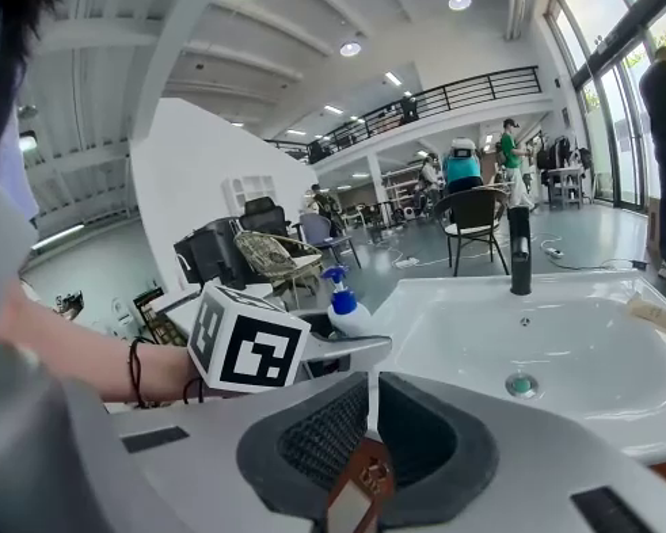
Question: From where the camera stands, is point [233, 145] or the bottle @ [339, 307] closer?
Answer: Should be the bottle @ [339, 307].

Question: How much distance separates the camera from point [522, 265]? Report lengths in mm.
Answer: Somewhere near 285 millimetres.

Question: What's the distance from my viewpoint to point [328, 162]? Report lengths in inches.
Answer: Maybe 255.4 inches.

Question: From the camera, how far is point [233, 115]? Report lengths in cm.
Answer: The camera is 607.3 centimetres from point [233, 115].

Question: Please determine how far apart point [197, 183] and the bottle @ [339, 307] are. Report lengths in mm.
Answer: Approximately 3821 millimetres.

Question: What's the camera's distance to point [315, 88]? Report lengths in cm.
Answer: Estimated at 556.2 centimetres.

